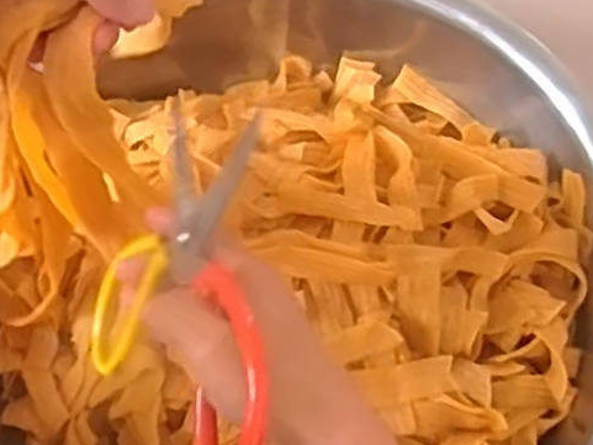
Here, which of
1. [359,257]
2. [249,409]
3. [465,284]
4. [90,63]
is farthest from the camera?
[465,284]

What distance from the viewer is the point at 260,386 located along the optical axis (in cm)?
36.5

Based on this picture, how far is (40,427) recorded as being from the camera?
2.342ft

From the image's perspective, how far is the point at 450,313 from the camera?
0.71 meters

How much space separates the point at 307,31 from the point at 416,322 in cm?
41.6

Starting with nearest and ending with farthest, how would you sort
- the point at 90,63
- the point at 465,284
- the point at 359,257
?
the point at 90,63 < the point at 359,257 < the point at 465,284

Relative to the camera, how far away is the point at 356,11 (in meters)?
0.98

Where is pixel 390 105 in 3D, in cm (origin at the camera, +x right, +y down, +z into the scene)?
(9.8, -12.1, 87.4)

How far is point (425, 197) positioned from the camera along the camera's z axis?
752mm

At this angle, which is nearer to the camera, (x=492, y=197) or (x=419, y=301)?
(x=419, y=301)

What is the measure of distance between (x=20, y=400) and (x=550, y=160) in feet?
1.72

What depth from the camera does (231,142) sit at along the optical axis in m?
0.74

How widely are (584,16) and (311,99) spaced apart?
0.37 metres

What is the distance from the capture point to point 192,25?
0.94 m

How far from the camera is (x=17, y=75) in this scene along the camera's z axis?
42.5 cm

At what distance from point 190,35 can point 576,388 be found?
0.54 metres

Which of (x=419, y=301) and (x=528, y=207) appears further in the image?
(x=528, y=207)

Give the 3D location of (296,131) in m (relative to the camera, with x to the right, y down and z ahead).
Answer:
(0.001, -0.083, 0.769)

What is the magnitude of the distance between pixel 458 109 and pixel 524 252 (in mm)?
186

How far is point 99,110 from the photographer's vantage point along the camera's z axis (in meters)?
0.45

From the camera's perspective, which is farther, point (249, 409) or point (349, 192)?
point (349, 192)

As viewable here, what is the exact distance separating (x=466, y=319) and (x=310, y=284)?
0.14 m

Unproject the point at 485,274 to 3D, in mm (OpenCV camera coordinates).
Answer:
(164, 45, 727)
